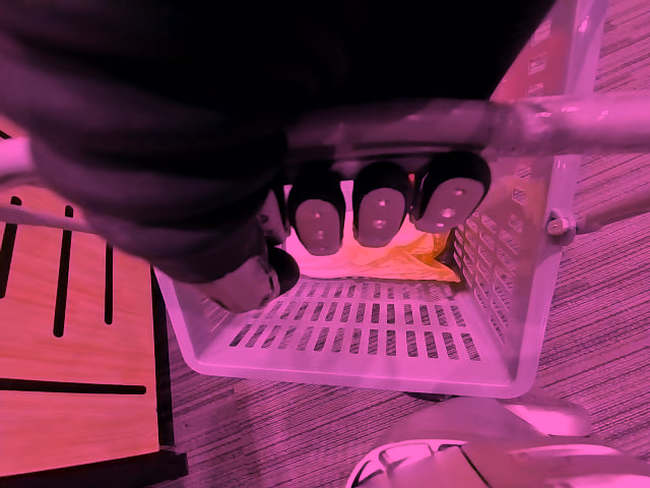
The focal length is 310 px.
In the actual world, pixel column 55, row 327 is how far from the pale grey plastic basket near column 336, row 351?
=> A straight line from pixel column 55, row 327 to the pale grey plastic basket near column 336, row 351 would be 58.3 cm long.
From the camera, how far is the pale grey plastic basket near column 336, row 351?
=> In camera coordinates, the pale grey plastic basket near column 336, row 351 has a depth of 26.9 cm.
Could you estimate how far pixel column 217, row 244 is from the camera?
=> The camera is separated from pixel column 217, row 244 by 6.5 cm.
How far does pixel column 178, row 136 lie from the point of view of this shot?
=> The scene depth at pixel column 178, row 136 is 4.6 cm.
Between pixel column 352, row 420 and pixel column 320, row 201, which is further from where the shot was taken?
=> When pixel column 320, row 201 and pixel column 352, row 420 are compared by camera distance, the farther is pixel column 352, row 420.
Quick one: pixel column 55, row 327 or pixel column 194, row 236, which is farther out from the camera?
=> For pixel column 194, row 236 versus pixel column 55, row 327, the deeper object is pixel column 55, row 327.
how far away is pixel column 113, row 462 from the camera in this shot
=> Looking through the camera, pixel column 113, row 462 is about 55.9 cm away.
